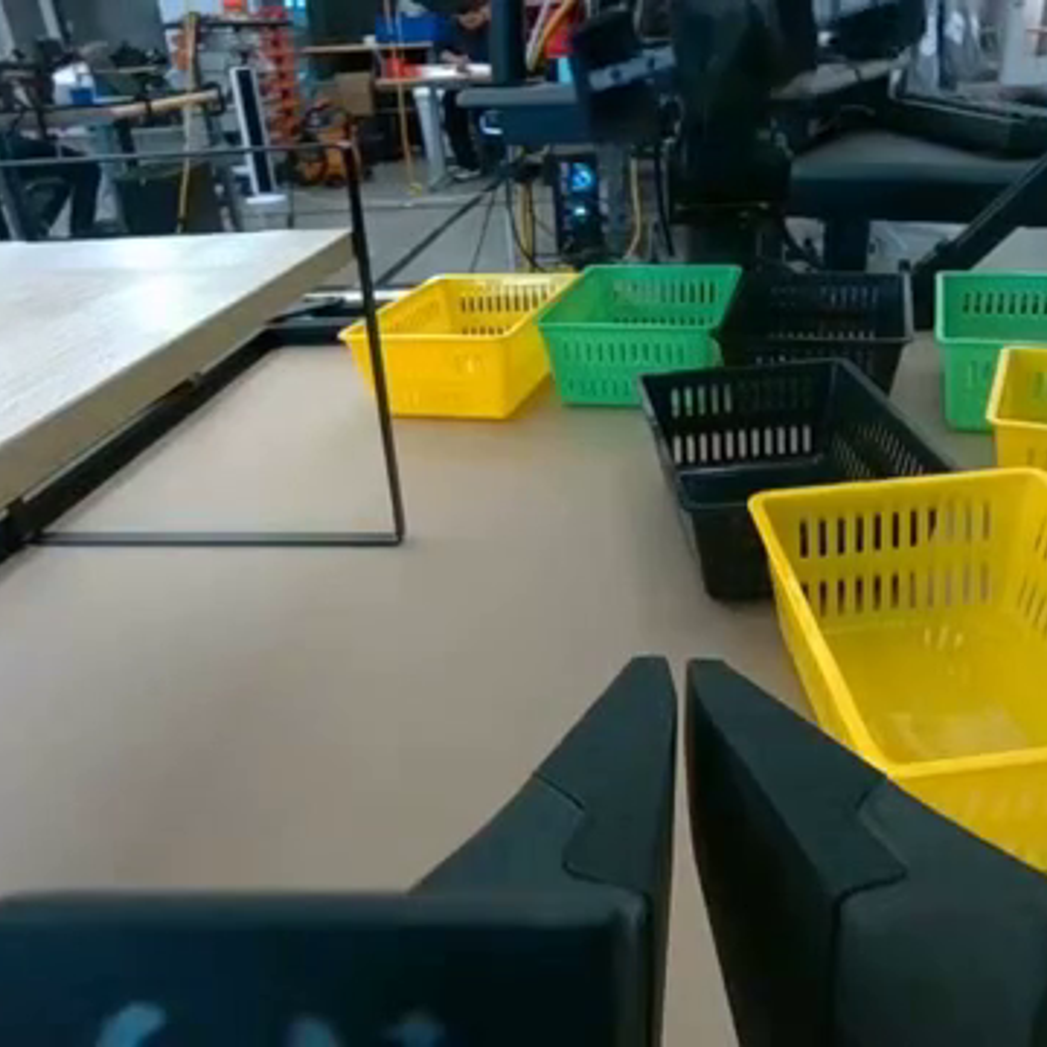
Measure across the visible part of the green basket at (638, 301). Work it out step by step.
Actual size ≈ 9.7 cm
Edge pixels: (545, 335), (711, 335)
Apparent size = 711 - 545 = 166 px
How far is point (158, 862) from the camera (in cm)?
26.6
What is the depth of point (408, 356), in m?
0.548
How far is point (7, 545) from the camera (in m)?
0.424
